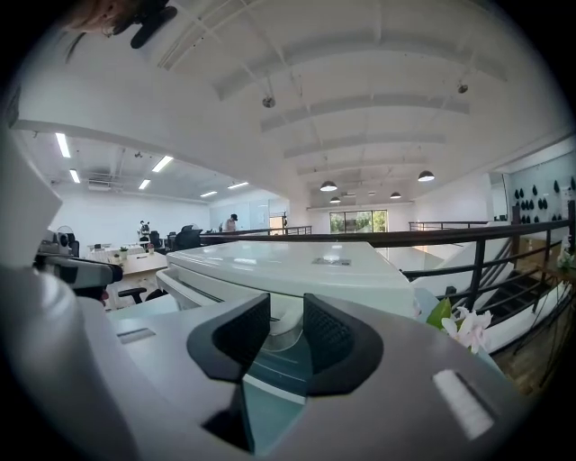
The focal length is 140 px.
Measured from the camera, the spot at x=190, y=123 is 165.0 cm away.
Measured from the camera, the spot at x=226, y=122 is 225.4 cm away.
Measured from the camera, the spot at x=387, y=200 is 496.7 cm away.
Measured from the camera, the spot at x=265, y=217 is 536.5 cm away.
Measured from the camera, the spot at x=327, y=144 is 352.0 cm away.
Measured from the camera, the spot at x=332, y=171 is 462.2 cm away.
